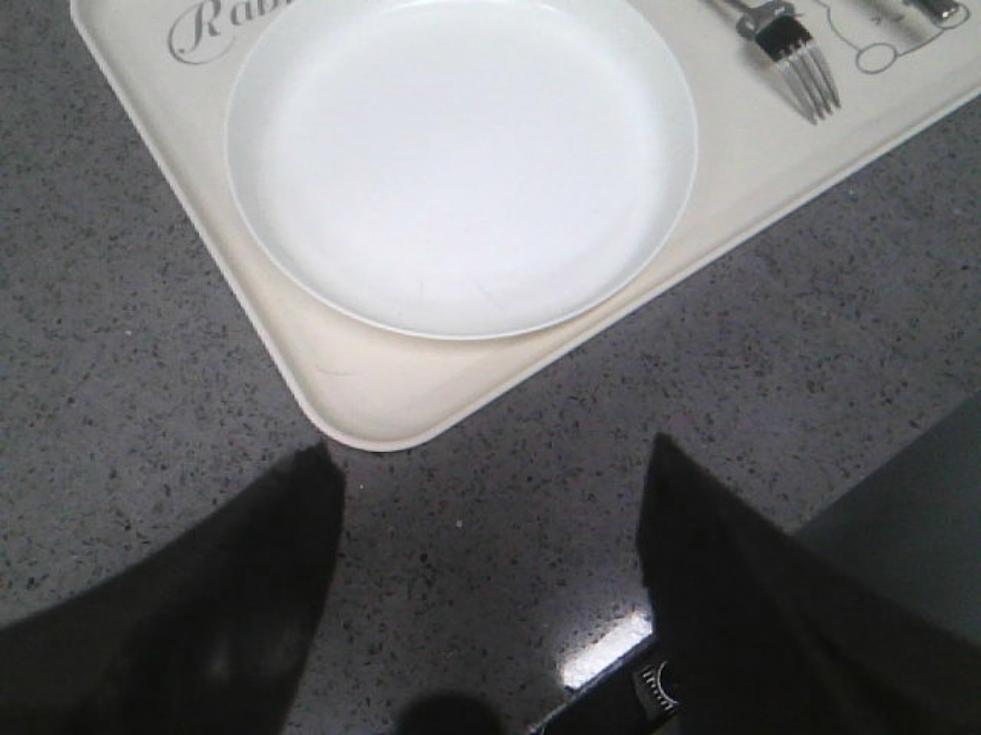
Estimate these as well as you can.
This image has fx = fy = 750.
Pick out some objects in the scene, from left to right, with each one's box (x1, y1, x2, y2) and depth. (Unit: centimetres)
beige tray: [71, 0, 981, 450], 32.9 cm
white plate: [227, 0, 696, 338], 31.0 cm
silver fork: [725, 0, 840, 122], 32.5 cm

